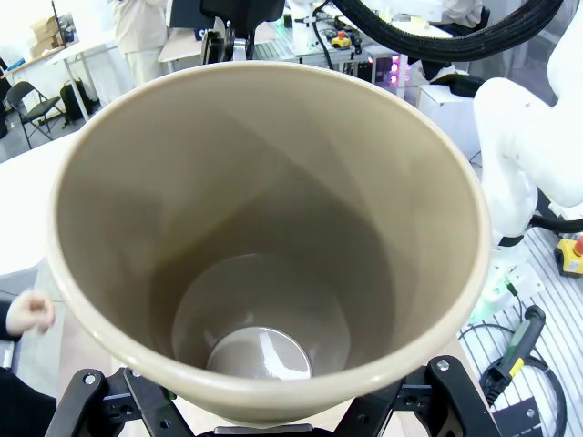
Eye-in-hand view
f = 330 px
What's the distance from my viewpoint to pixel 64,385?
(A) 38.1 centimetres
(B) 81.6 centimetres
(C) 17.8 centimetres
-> A
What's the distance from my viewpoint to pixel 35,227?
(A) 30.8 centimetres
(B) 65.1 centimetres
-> B
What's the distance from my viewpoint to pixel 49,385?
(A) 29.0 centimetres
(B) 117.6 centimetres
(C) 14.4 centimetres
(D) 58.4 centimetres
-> B
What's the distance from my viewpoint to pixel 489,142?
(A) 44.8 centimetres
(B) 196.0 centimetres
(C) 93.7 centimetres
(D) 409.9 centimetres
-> A
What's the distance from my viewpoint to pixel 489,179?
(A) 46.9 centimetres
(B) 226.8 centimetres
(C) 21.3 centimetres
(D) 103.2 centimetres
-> A
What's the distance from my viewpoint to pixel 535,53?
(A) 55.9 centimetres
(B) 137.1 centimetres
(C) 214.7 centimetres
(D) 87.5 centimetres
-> C
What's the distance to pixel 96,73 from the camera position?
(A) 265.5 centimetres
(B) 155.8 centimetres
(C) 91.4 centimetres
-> A
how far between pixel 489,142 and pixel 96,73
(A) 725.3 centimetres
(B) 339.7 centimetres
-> B
